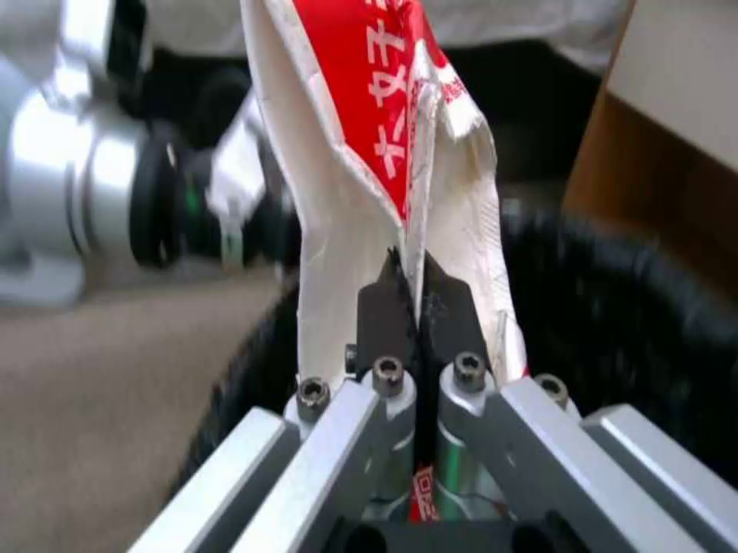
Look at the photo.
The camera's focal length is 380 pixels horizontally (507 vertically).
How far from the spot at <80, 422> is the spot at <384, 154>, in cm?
about 60.1 centimetres
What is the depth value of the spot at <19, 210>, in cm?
about 20.7 centimetres
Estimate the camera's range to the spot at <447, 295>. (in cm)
about 11.8 centimetres
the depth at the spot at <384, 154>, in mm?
about 137 millimetres
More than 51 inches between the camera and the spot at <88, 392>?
no
